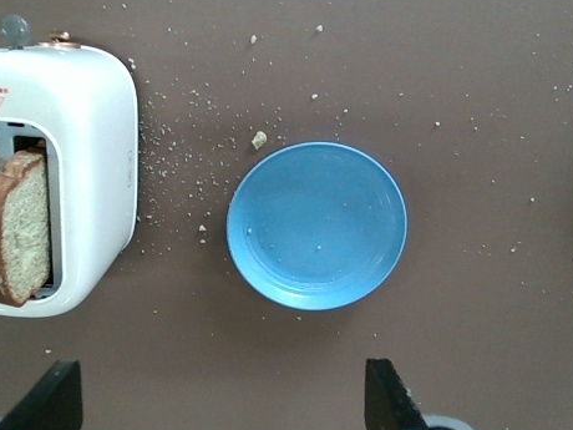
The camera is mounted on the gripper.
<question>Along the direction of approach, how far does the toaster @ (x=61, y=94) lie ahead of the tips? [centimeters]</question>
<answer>20.1 centimeters</answer>
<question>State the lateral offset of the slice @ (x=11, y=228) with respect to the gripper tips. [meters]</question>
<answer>0.159 meters to the left</answer>
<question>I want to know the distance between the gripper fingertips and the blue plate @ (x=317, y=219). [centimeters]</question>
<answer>38.8 centimeters</answer>
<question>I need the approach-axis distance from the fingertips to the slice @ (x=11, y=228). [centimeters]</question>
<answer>17.1 centimeters</answer>
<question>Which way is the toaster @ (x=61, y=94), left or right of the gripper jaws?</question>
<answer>Left</answer>
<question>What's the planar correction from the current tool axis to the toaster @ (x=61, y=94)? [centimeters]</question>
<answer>13.3 centimeters to the left, 11.4 centimeters up</answer>
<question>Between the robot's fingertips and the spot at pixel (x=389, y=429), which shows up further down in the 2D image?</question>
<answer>The spot at pixel (x=389, y=429)</answer>
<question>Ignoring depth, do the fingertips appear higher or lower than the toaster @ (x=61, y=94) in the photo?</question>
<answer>Lower</answer>
